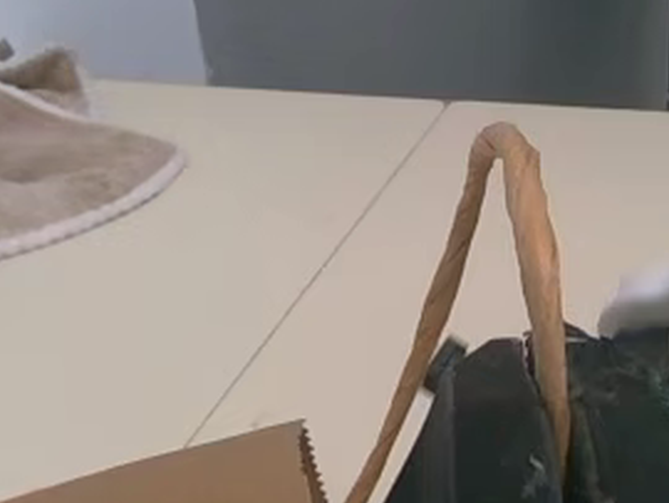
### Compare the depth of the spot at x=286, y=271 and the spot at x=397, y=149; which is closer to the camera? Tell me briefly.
It looks like the spot at x=286, y=271 is nearer.

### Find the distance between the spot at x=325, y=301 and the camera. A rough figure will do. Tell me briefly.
49 centimetres, roughly.

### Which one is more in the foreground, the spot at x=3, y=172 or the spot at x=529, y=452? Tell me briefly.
Going with the spot at x=529, y=452.

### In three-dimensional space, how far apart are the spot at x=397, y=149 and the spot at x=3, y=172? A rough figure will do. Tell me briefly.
About 24 centimetres.

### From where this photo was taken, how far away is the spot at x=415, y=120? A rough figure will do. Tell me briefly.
Close to 70 centimetres.

